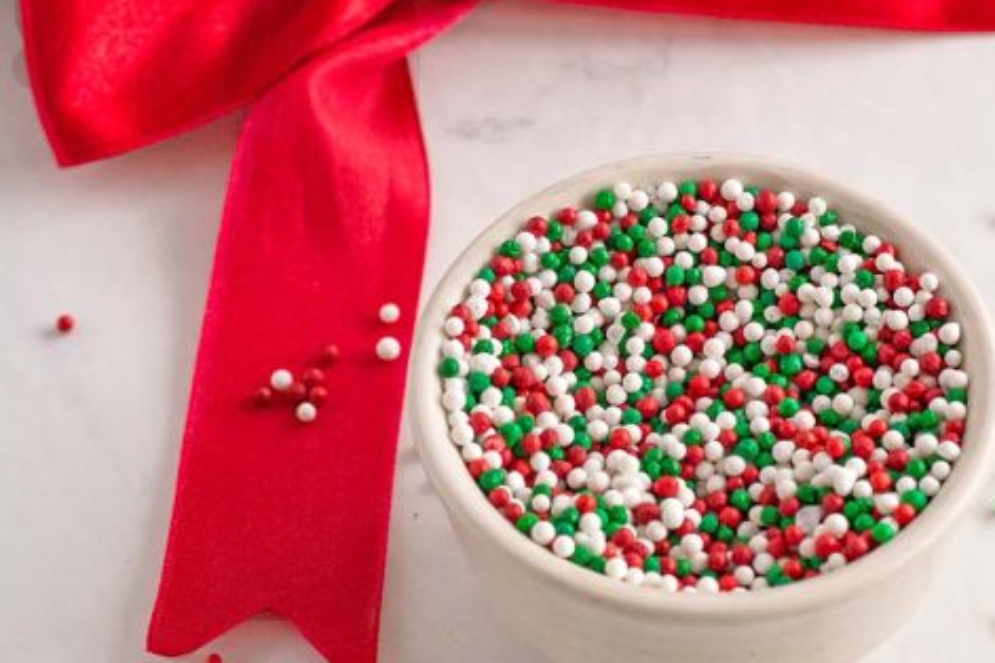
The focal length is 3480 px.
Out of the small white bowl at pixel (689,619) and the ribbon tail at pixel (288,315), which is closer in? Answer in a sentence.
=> Of the small white bowl at pixel (689,619) and the ribbon tail at pixel (288,315), the shallower in depth is the small white bowl.
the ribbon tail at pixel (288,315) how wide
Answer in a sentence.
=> The breadth of the ribbon tail at pixel (288,315) is about 2.4 centimeters.
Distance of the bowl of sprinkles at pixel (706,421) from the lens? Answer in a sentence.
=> The distance from the camera to the bowl of sprinkles at pixel (706,421) is 36.3 centimeters.
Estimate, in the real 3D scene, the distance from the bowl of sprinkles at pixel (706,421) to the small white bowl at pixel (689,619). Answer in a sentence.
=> The vector from the bowl of sprinkles at pixel (706,421) to the small white bowl at pixel (689,619) has a length of 2.6 centimeters.
